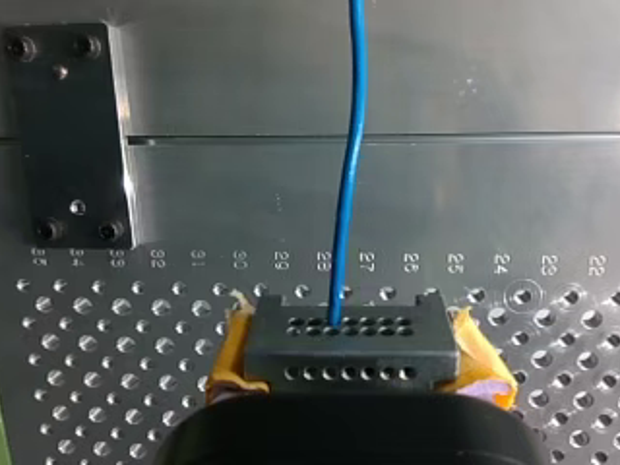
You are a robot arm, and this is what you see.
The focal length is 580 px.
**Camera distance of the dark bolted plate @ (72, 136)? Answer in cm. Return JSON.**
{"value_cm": 27.0}

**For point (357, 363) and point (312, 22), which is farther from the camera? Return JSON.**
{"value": "point (312, 22)"}

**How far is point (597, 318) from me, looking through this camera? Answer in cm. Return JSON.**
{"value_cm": 25.4}

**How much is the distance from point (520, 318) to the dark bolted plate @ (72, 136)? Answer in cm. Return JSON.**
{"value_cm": 21.8}

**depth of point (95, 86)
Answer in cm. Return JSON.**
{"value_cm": 26.2}

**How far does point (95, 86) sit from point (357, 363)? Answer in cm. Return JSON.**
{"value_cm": 19.9}

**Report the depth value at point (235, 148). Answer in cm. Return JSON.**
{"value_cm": 26.3}

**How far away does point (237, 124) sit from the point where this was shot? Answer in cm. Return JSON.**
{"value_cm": 26.0}

